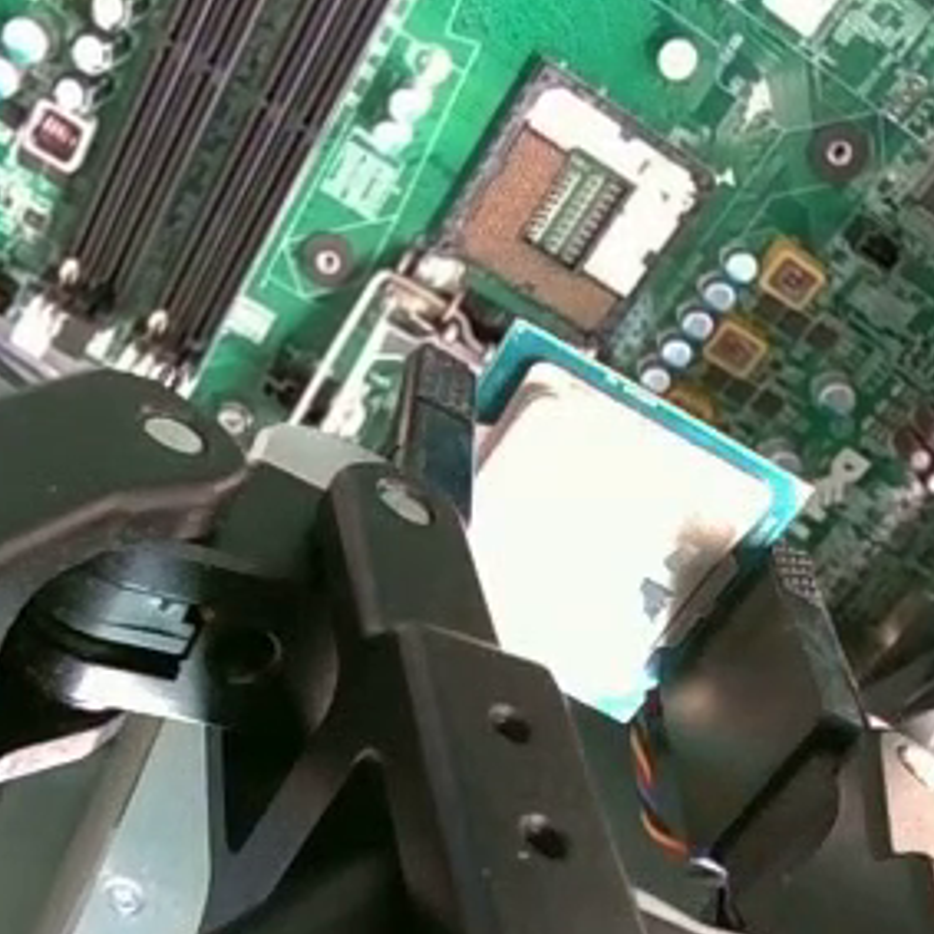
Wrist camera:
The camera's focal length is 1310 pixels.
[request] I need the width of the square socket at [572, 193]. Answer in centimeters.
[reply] 4.0 cm
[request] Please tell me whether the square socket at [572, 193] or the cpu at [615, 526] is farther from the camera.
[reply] the square socket
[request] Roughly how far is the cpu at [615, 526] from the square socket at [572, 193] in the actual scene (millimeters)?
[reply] 142 mm
